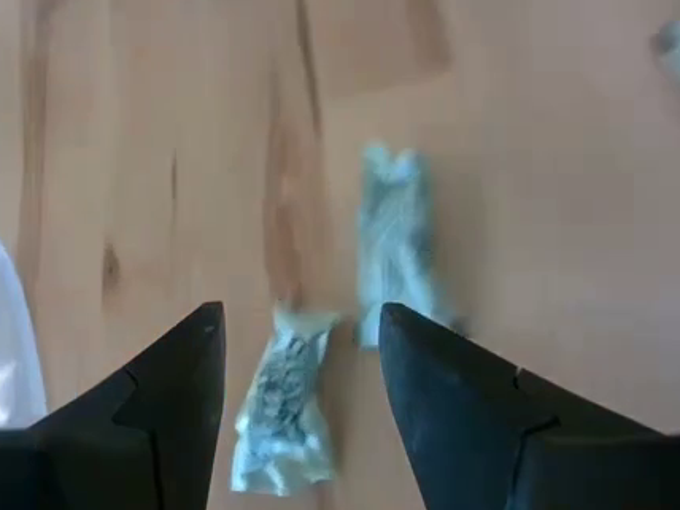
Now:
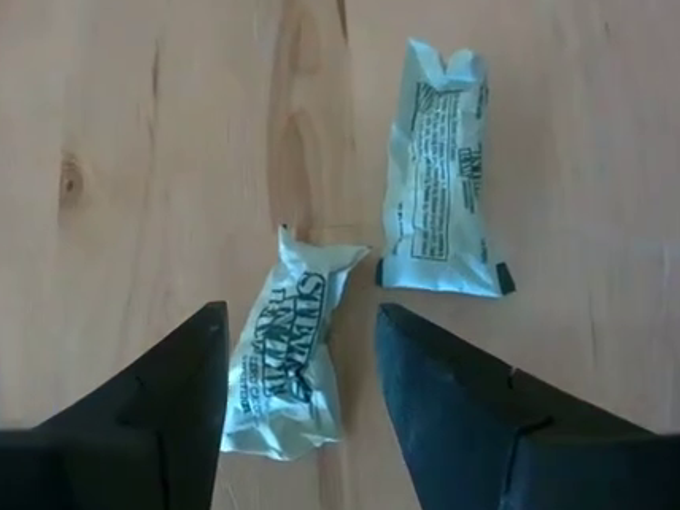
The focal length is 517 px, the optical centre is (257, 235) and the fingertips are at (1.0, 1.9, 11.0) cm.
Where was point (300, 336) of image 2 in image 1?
[292, 390]
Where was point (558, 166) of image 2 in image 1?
[495, 237]
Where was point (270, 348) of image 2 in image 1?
[269, 402]
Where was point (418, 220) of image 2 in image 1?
[382, 288]
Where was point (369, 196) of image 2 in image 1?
[344, 271]
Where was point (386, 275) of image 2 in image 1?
[362, 336]
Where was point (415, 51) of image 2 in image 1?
[371, 155]
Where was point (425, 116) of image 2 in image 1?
[381, 205]
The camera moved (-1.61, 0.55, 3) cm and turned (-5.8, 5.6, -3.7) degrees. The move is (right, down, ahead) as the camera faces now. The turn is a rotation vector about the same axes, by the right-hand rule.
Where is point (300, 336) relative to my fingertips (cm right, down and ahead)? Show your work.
In image 1: (292, 390)
Lens distortion: small
With the camera's turn undone = (292, 390) rotated by (5.8, -5.6, 3.7) degrees = (233, 335)
Parallax in x = 233 - 300 = -67 px
Pixels from centre = 233 - 257 = -24 px
Depth = (focal length * move right - pixels from centre * move ahead) / parallax = (517 * (-1.61) - (-24) * 3) / (-67) = (-832.37 - (-72)) / (-67) = -760.37 / (-67) = 11.3 cm
Right of the camera = (x - centre x) * depth / focal length = (300 - 257) * 11.3 / 517 = 0.9 cm
Down from the camera = (y - centre y) * depth / focal length = (336 - 235) * 11.3 / 517 = 2.2 cm
Offset = (right, down, depth) - fingertips = (0.9, 2.2, 11.3) - (1.0, 1.9, 11.0) = (-0.1, 0.3, 0.3) cm
Between the fingers? yes
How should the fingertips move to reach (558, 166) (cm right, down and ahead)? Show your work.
In image 1: (495, 237)
Lens distortion: small
With the camera's turn undone = (495, 237) rotated by (5.8, -5.6, 3.7) degrees = (438, 199)
Parallax in x = 438 - 558 = -120 px
Pixels from centre = 438 - 257 = 181 px
Depth = (focal length * move right - pixels from centre * move ahead) / parallax = (517 * (-1.61) - 181 * 3) / (-120) = (-832.37 - 543) / (-120) = -1375.37 / (-120) = 11.5 cm
Right of the camera = (x - centre x) * depth / focal length = (558 - 257) * 11.5 / 517 = 6.7 cm
Down from the camera = (y - centre y) * depth / focal length = (166 - 235) * 11.5 / 517 = -1.5 cm
Offset = (right, down, depth) - fingertips = (6.7, -1.5, 11.5) - (1.0, 1.9, 11.0) = (5.7, -3.4, 0.5) cm
Between the fingers? no
